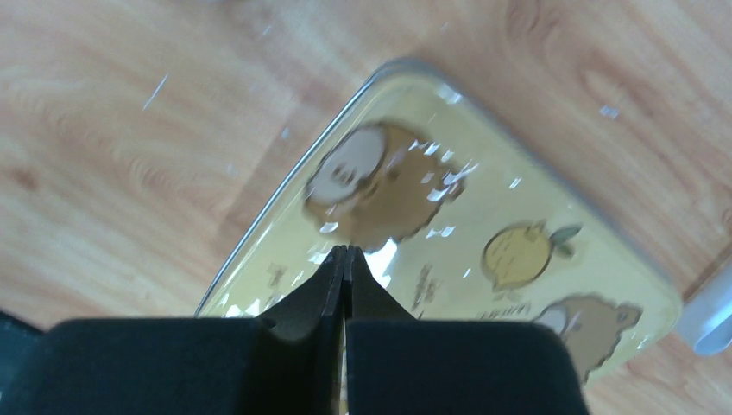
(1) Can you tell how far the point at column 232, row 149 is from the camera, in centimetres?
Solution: Roughly 20.6 cm
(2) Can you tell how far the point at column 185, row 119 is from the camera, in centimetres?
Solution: Roughly 20.0 cm
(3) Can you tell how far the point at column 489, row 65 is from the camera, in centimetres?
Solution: Roughly 18.2 cm
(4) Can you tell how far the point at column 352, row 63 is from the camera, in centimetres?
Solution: Roughly 18.4 cm
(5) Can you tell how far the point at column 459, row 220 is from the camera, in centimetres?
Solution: Roughly 15.4 cm
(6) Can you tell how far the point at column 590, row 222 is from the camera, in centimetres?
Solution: Roughly 15.1 cm
